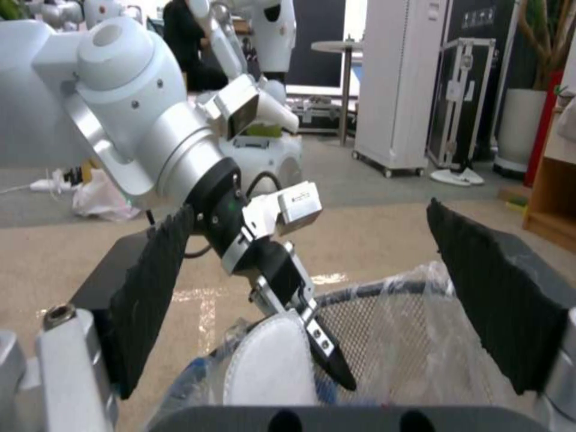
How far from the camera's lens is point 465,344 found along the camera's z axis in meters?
0.20

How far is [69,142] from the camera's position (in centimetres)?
29.5

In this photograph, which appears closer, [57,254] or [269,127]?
[57,254]

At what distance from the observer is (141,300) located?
83 mm

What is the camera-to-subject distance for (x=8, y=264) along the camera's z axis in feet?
3.31

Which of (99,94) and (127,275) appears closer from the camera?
(127,275)

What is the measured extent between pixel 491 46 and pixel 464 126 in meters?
0.43

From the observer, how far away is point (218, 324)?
0.80m

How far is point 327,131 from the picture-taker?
344.0 cm

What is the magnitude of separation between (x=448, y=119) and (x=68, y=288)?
2435 mm

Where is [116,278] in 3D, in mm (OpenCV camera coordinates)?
(-47, 13, 78)

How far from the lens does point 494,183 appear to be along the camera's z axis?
2039 mm

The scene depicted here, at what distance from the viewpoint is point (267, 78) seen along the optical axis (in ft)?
5.29

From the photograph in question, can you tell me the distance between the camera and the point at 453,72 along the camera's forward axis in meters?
2.16

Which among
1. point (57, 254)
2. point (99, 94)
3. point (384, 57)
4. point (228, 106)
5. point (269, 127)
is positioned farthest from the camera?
point (384, 57)

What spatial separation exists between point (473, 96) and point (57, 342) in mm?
2637

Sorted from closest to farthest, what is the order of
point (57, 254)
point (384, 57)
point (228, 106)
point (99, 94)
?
point (99, 94), point (228, 106), point (57, 254), point (384, 57)

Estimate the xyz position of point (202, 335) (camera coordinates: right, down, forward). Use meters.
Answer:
(-0.229, 0.236, 0.768)

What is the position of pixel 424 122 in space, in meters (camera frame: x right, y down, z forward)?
(0.941, -0.493, 2.031)

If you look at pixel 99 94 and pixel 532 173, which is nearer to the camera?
pixel 99 94

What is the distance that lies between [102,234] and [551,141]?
2.00 m

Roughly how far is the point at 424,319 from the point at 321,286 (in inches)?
29.28

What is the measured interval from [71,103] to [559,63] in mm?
2814
